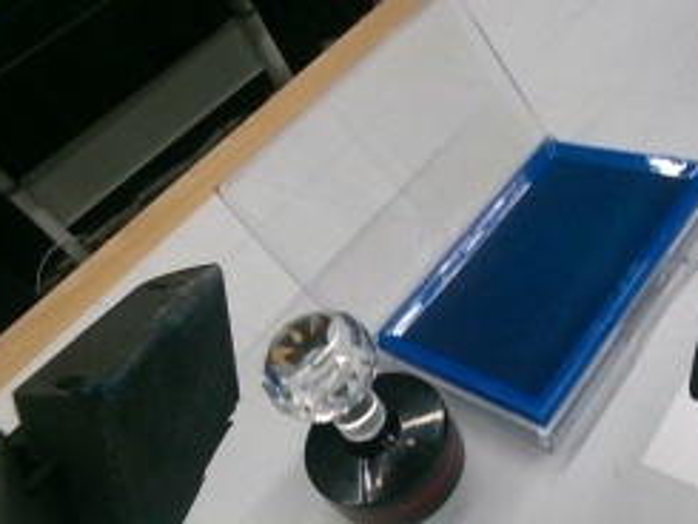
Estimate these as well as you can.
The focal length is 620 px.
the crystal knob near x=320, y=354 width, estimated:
3 centimetres.
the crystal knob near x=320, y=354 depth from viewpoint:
17 centimetres.
